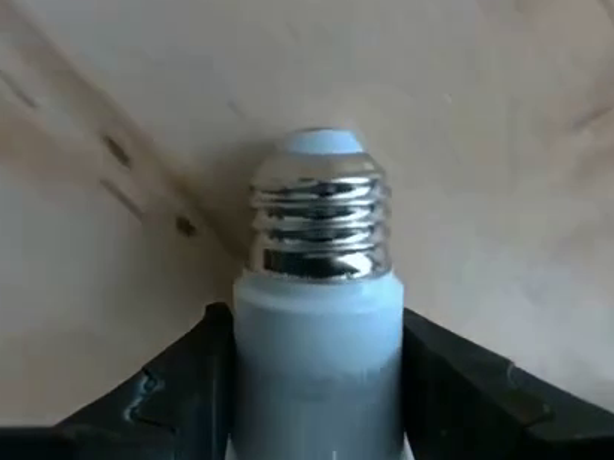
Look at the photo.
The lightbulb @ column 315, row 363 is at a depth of 7.9 cm.
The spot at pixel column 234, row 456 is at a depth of 8.7 cm.
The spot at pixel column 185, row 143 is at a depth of 9.1 cm.
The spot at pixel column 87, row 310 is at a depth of 10.8 cm.
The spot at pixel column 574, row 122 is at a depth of 9.6 cm.
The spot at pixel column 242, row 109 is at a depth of 8.9 cm.
